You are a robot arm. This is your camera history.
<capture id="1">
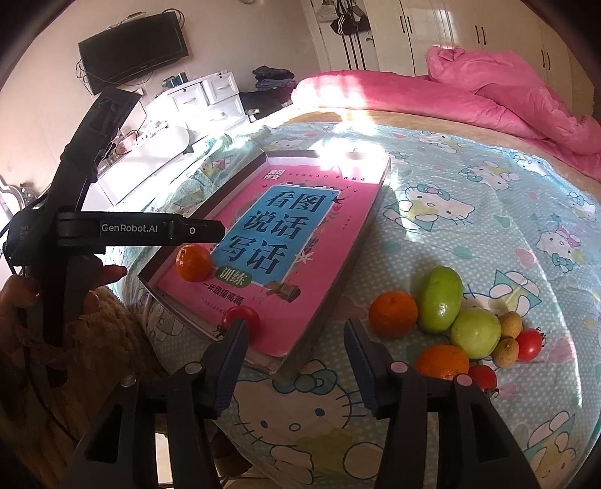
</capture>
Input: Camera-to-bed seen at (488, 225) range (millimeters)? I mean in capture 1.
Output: About 203 mm from the camera.
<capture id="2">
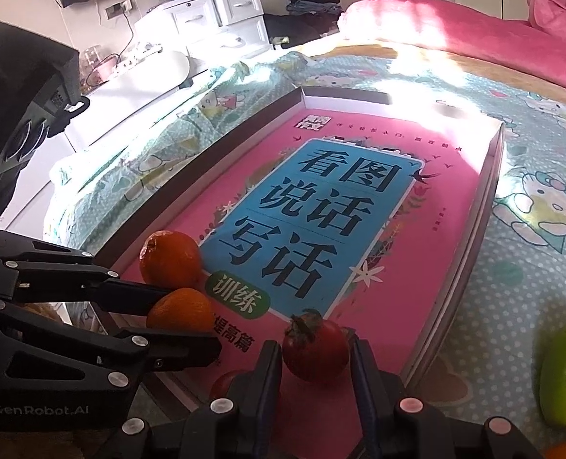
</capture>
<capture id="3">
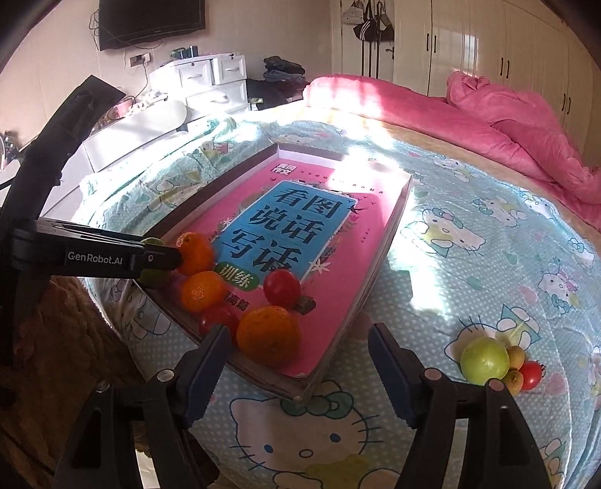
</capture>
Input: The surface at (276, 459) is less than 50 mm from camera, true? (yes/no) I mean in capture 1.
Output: No
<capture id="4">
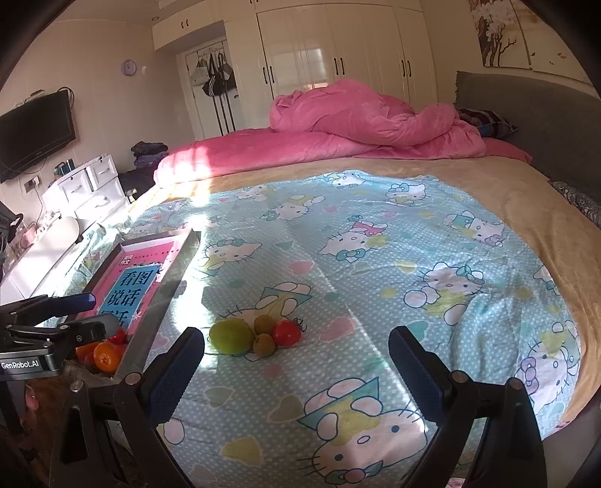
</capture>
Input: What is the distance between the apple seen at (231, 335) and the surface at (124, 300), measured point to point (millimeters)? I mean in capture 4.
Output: The distance is about 238 mm.
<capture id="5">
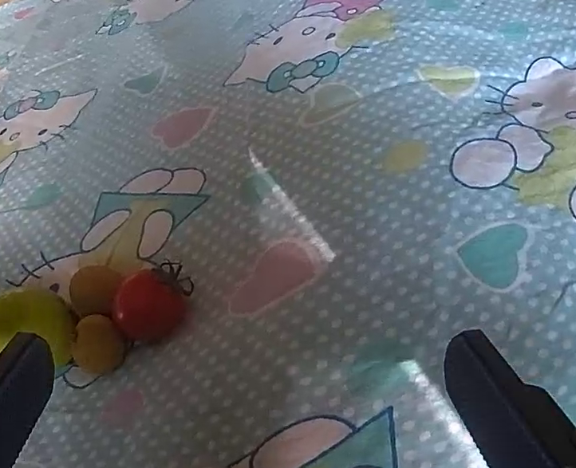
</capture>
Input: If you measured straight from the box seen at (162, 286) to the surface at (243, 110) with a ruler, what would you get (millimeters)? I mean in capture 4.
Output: Straight line: 2655 mm.
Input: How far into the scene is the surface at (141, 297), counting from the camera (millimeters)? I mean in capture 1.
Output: That's 261 mm.
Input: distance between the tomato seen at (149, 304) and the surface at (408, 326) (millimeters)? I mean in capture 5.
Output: Just about 93 mm.
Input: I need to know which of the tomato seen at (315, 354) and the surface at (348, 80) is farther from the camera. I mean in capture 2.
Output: My answer is the surface at (348, 80).
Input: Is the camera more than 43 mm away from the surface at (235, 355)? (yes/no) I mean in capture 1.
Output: Yes
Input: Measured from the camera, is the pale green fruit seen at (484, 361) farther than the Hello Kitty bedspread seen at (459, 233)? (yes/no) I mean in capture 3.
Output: No
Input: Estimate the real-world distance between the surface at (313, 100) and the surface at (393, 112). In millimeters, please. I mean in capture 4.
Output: They're about 334 mm apart.
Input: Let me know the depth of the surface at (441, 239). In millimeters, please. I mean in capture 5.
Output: 169 mm from the camera.
